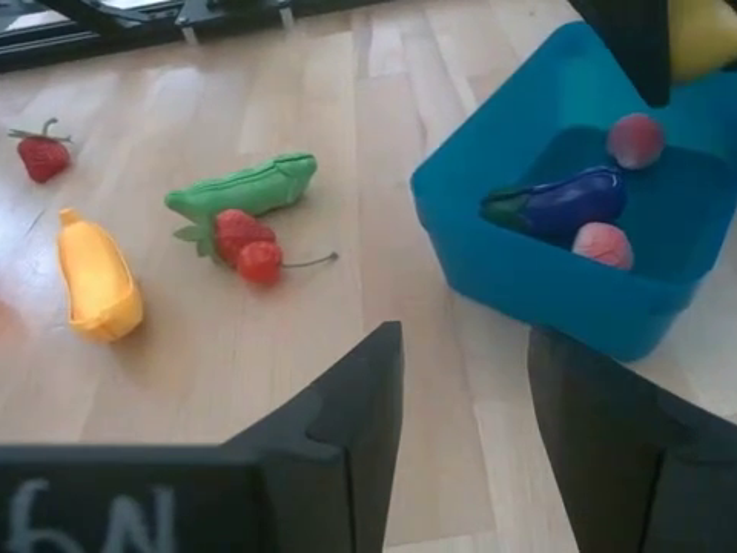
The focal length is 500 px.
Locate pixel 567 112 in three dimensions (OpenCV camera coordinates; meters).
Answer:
(0.135, -0.111, 0.327)

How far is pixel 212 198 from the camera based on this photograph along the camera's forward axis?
317 mm

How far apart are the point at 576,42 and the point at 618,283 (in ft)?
0.64

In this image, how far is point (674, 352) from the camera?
215 mm

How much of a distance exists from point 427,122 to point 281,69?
0.600ft

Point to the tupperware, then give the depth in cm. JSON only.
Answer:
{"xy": [539, 277], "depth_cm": 20.4}

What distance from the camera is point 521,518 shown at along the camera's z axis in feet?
0.61

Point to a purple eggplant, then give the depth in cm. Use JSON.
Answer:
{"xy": [568, 200], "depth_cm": 25.2}

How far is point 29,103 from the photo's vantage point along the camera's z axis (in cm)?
53.5

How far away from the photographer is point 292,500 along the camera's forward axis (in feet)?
0.12

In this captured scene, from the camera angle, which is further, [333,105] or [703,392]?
[333,105]

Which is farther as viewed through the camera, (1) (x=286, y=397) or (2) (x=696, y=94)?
(2) (x=696, y=94)

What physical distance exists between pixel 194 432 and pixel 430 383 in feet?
0.37

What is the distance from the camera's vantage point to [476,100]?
1.248ft

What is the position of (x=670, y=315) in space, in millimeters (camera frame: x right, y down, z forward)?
(116, 15, 182)

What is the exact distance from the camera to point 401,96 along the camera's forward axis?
0.41 m

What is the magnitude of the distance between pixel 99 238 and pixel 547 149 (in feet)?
0.92

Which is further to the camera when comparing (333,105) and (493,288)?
(333,105)

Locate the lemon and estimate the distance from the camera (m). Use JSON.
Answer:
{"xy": [710, 36], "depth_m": 0.216}

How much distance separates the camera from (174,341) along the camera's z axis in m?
0.28
